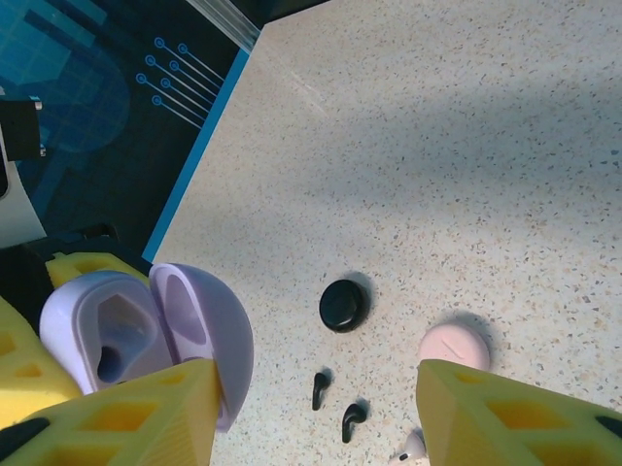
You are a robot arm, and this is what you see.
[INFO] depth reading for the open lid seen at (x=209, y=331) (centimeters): 8.9
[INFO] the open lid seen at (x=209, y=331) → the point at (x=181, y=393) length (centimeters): 1.8
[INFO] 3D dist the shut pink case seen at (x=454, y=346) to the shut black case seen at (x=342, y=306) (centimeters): 10.6
